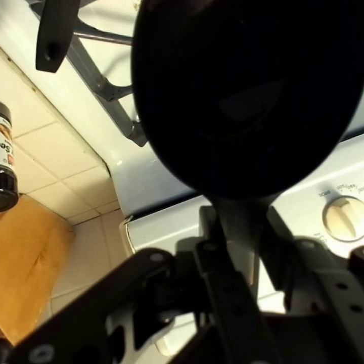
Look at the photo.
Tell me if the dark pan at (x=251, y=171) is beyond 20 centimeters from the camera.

no

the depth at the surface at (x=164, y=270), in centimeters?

Estimated at 11.4 centimeters.

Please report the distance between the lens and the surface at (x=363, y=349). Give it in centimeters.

The camera is 7.4 centimeters from the surface at (x=363, y=349).

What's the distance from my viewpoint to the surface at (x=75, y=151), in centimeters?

47.7 centimeters.

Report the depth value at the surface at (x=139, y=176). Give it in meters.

Maybe 0.510 meters.

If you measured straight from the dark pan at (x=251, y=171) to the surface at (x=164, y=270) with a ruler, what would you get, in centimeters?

Around 6.7 centimeters.

